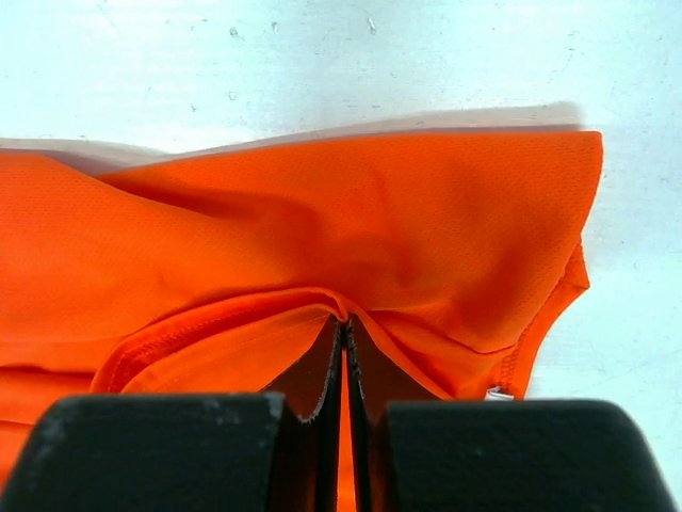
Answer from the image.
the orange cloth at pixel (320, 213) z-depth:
15 cm
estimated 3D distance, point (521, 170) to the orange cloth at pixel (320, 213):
7 cm
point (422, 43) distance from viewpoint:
13 cm
